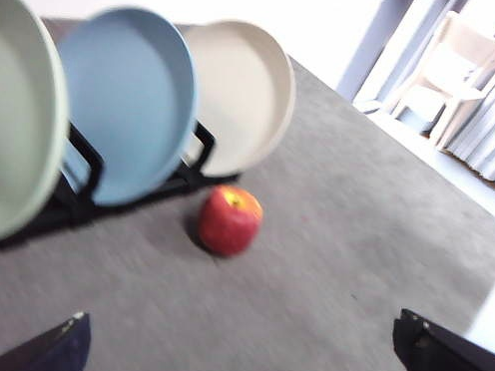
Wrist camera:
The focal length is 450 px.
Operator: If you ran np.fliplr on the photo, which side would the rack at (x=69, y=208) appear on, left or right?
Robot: right
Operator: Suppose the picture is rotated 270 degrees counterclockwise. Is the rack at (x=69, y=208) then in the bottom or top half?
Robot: top
